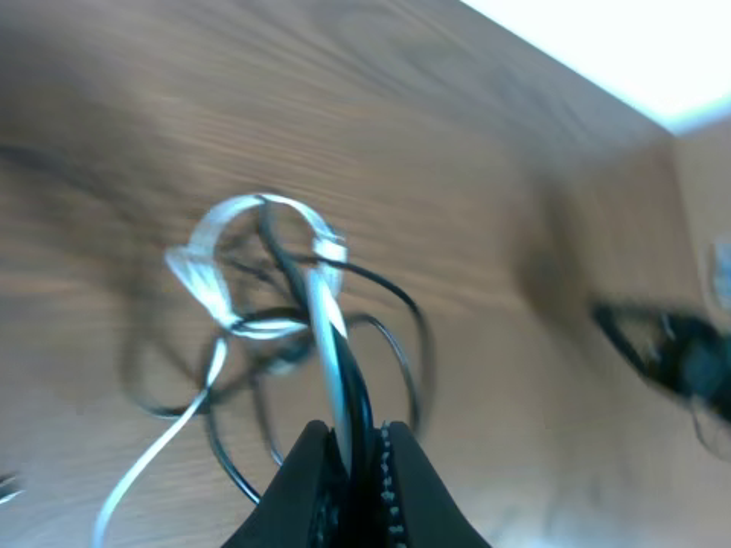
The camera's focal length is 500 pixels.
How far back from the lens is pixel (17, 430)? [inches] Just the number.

9.1

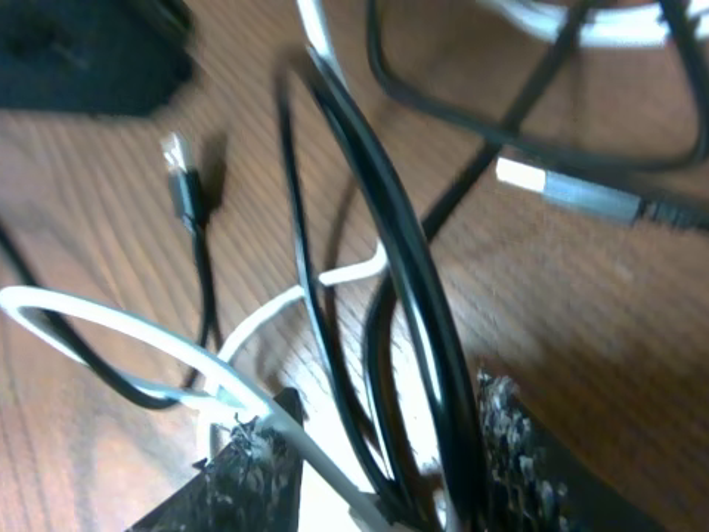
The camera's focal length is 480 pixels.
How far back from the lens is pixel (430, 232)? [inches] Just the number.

5.2

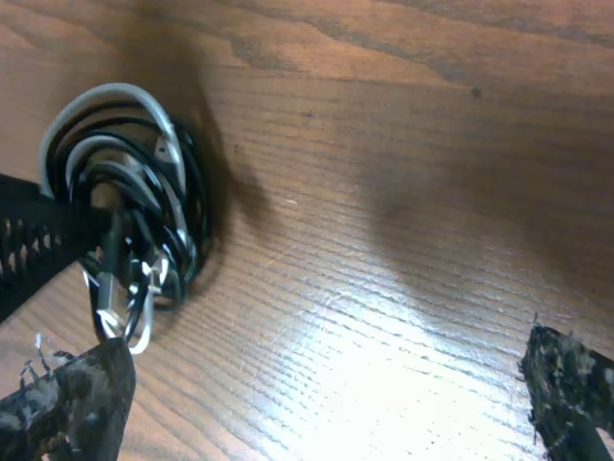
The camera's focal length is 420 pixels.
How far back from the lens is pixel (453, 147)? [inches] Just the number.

5.5

